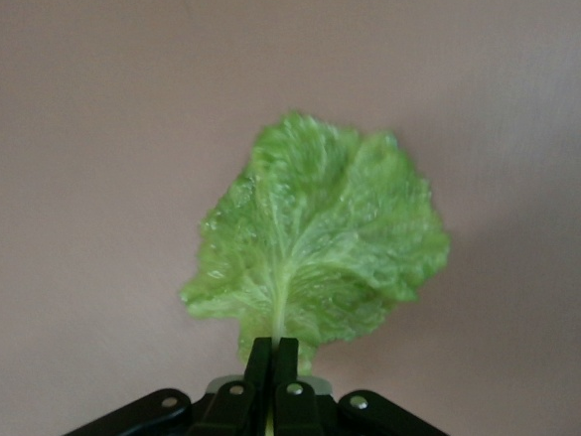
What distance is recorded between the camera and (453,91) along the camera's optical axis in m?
0.189

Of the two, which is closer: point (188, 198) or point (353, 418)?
point (353, 418)

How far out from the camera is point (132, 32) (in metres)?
0.218

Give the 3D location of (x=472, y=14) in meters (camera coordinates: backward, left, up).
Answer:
(-0.189, -0.089, 0.100)

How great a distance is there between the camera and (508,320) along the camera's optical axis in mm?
182

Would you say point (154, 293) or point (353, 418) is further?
point (154, 293)

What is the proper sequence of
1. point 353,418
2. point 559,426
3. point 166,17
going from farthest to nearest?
point 166,17 > point 559,426 > point 353,418

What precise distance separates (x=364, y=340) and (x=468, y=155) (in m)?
0.105

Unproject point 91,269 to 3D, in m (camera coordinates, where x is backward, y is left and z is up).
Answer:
(-0.219, 0.113, -0.029)

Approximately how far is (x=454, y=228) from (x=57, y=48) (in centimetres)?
24.2

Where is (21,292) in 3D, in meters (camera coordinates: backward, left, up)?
(-0.226, 0.158, -0.044)

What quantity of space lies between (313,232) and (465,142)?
0.087 meters

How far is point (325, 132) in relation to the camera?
0.204 m

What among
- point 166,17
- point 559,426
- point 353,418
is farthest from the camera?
point 166,17

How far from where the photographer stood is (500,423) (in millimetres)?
182

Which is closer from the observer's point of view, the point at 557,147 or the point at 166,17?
the point at 557,147

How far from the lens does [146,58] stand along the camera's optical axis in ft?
0.711

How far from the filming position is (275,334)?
180 millimetres

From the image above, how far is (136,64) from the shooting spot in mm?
217

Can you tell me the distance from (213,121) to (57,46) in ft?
0.346

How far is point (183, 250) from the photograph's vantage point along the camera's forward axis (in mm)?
210

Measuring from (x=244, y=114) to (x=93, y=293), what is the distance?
0.132 metres

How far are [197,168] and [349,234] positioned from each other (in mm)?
89
